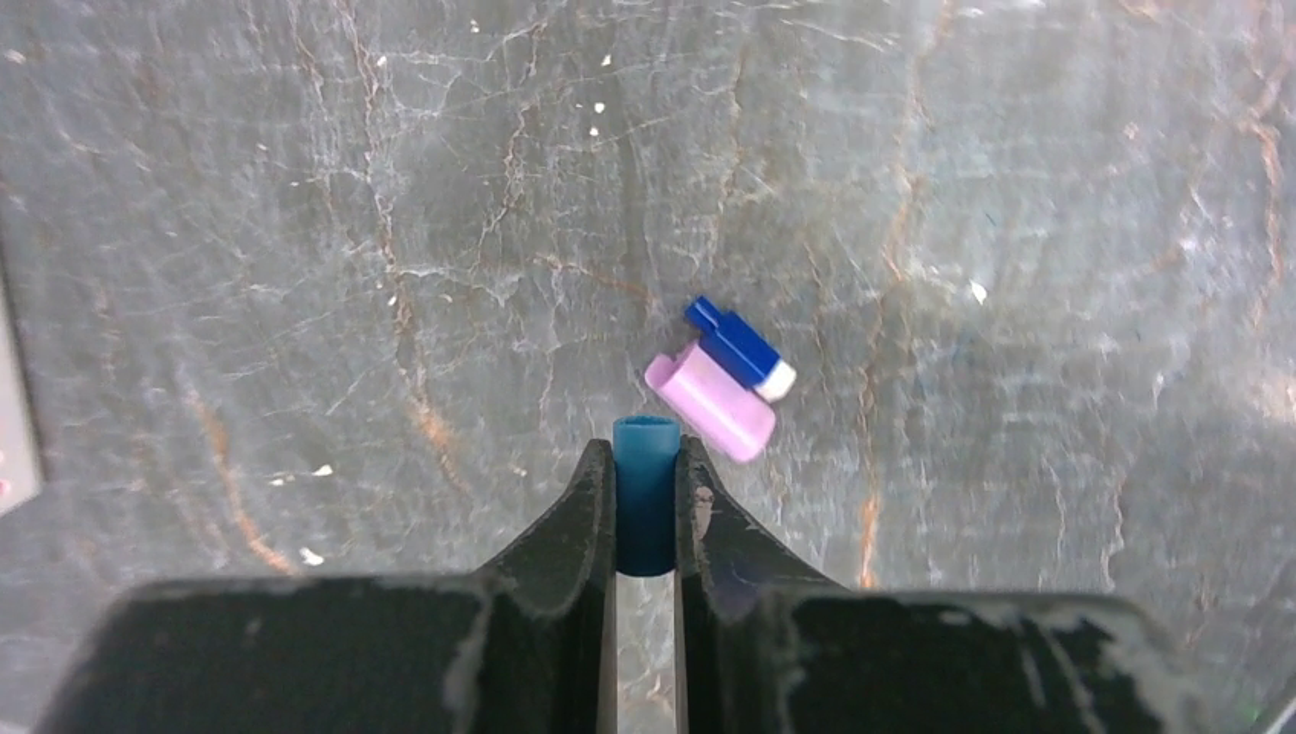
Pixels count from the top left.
> To pick up the lilac-pink cap at 726,413, how wide is it across (millimetres)? Leave out the unit.
21
> Sanity check: how long is the lilac-pink cap at 726,413 really (millimetres)? Leave out the unit.
47
